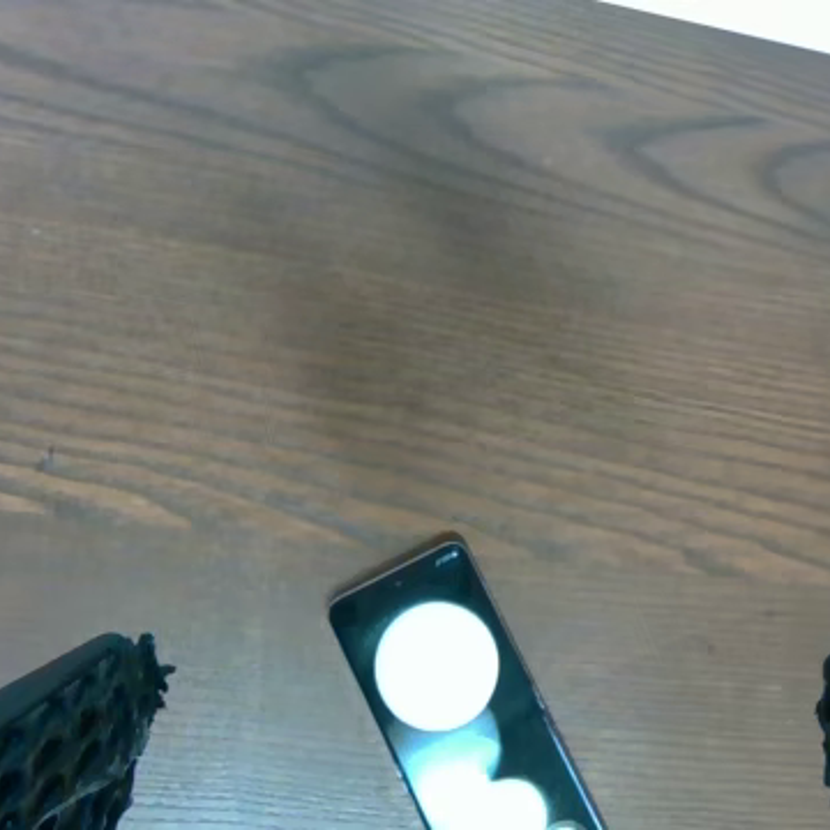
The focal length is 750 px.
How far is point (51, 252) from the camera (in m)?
0.361
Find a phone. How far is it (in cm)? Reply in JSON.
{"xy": [473, 738], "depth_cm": 33.4}
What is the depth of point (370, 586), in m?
0.344
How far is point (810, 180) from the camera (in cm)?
46.8
